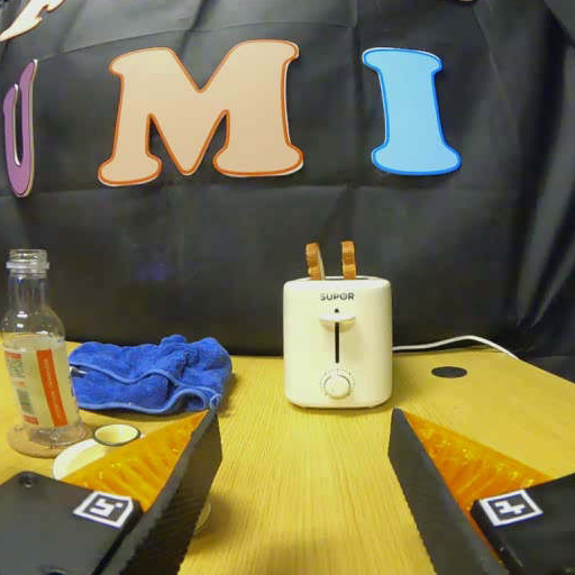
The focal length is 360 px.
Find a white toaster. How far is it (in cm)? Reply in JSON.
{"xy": [337, 310], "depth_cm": 39.7}
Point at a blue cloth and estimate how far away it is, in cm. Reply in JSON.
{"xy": [167, 377], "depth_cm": 39.2}
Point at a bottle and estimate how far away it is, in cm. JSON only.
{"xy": [47, 428], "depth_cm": 22.4}
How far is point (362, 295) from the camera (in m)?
0.395
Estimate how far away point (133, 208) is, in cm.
61.8
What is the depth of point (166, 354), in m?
0.435
